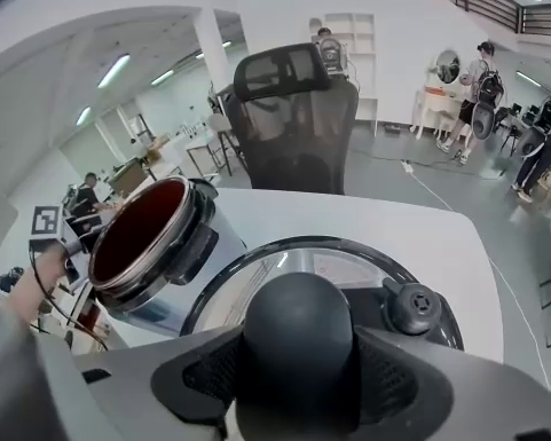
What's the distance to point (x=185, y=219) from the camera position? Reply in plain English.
Judging by eye, point (x=185, y=219) is 0.21 meters from the camera.

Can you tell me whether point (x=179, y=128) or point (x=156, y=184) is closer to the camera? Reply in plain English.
Out of point (x=179, y=128) and point (x=156, y=184), closest to the camera is point (x=156, y=184).

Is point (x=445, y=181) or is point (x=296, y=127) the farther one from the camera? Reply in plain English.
Given point (x=445, y=181) and point (x=296, y=127), the farther one from the lens is point (x=445, y=181).

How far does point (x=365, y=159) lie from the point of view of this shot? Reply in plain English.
The distance between the camera and point (x=365, y=159) comes out to 2.02 meters.

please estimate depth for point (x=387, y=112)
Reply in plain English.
The distance between the lens and point (x=387, y=112) is 2.44 meters.

